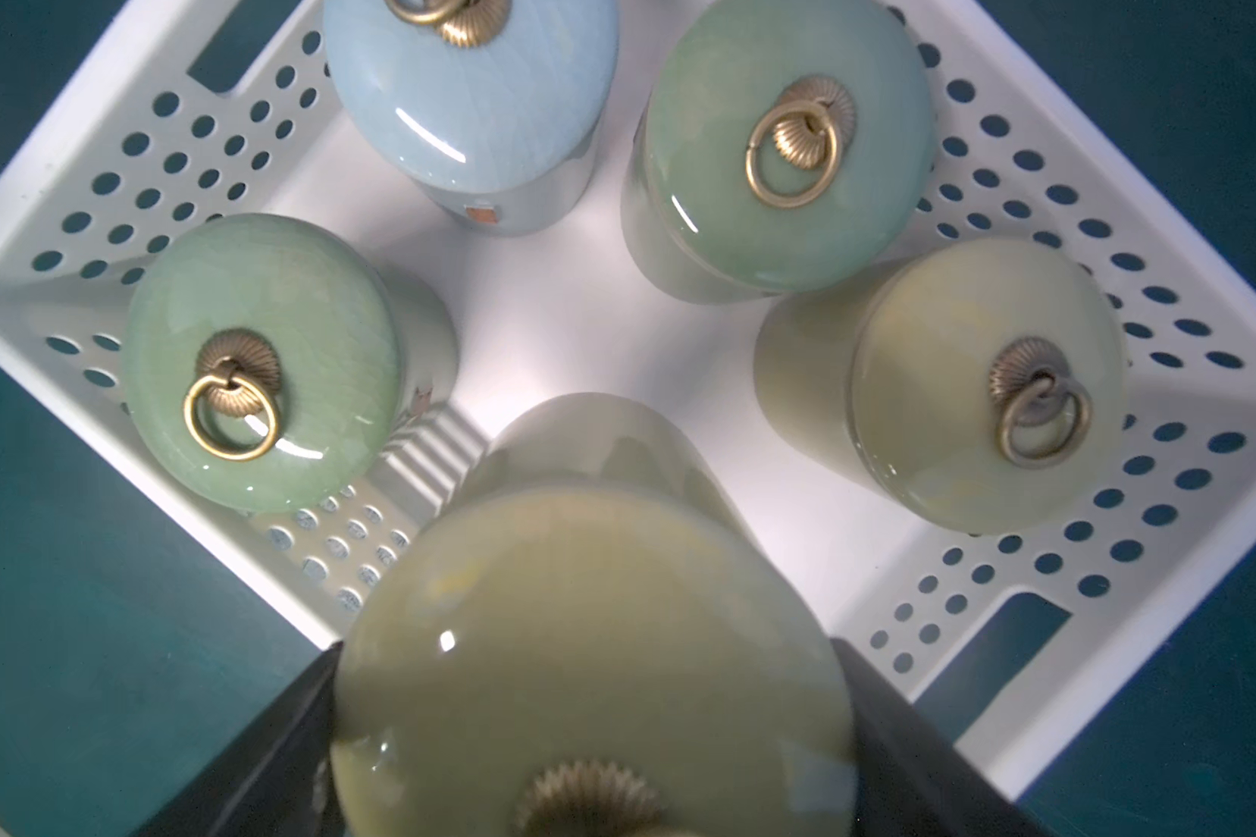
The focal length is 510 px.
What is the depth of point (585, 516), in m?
0.07
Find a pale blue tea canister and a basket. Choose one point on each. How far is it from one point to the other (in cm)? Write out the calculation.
Pale blue tea canister: pixel (469, 51), depth ≈ 13.1 cm
Basket: pixel (146, 153), depth ≈ 15.1 cm
Gap across the image ≈ 10.1 cm
Depth gap = 15.1 − 13.1 = 2.0 cm
Straight-line distance = √(gap across the image² + depth gap²) = √(10.1² + 2.0²) = 10.3 cm
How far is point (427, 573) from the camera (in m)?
0.07
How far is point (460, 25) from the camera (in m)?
0.12
